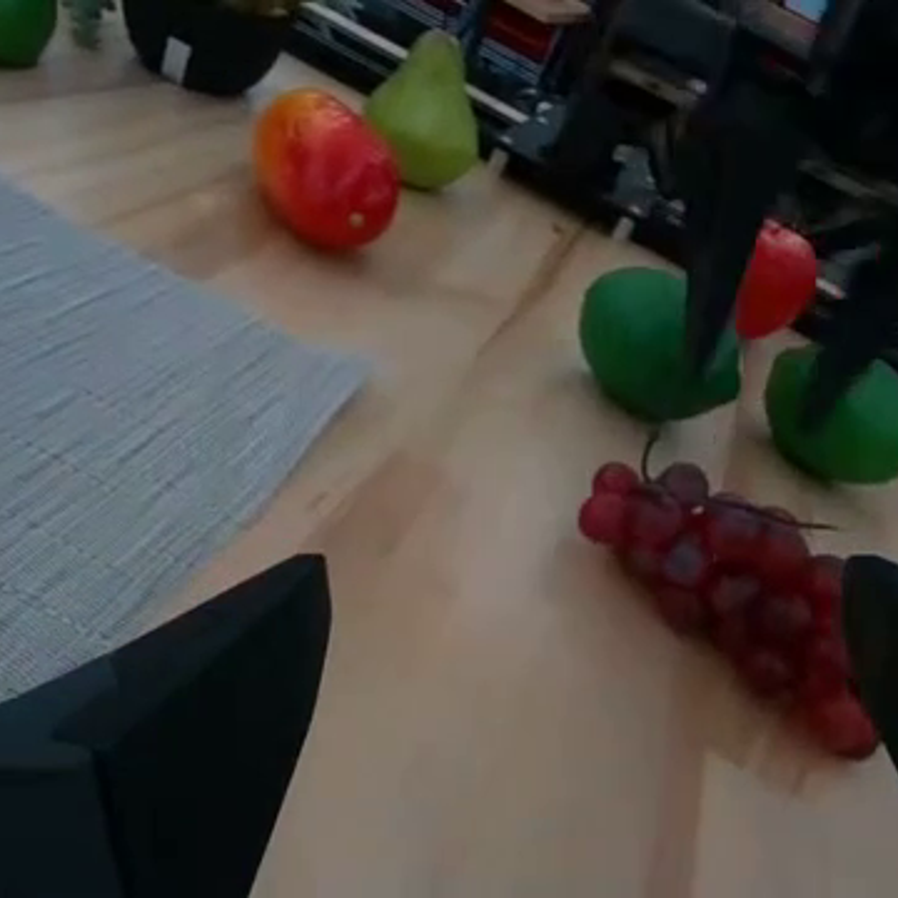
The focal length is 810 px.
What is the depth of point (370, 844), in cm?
19.2
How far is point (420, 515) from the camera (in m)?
0.287
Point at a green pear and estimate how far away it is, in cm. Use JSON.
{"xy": [420, 108], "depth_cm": 48.6}
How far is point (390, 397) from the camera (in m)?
0.333
